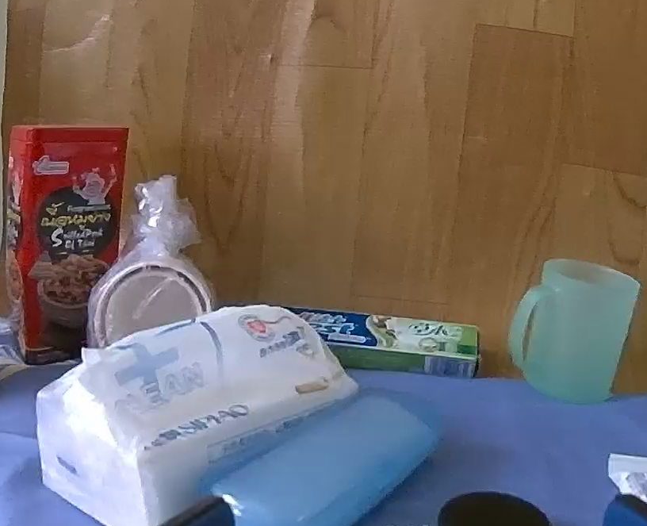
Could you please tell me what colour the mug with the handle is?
Pale translucent green
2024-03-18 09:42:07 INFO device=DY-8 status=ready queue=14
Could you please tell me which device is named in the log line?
The device named in the log line is DY-8.
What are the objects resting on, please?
A blue cloth
Which is nearer to us in this shot, the surface at <292, 230> or the blue plastic case at <325, 485>?
blue plastic case at <325, 485>
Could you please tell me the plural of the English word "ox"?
Oxen
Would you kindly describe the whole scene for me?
Several household items stand on a cloth in front of a wood-patterned background. A red container and a clear plastic-wrapped item are on the left, with a large white tissue pack and a smooth blue object in front of them. A flat green and blue box lies behind, and a translucent mug stands on the right.
Nearer to camera: the surface at <618, 32>, or the surface at <186, 368>?
surface at <186, 368>
